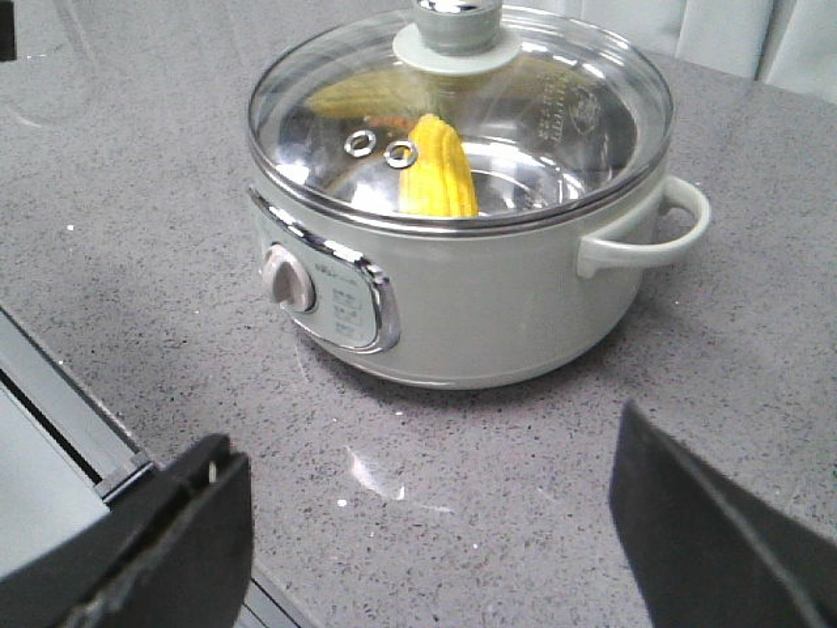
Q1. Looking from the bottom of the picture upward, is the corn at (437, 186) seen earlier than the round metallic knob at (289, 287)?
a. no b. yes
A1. a.

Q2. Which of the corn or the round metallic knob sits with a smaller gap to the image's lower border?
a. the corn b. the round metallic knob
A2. b.

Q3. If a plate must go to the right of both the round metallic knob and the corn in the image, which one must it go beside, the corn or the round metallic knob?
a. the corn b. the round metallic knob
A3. a.

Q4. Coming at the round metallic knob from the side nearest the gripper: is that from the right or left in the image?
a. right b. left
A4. a.

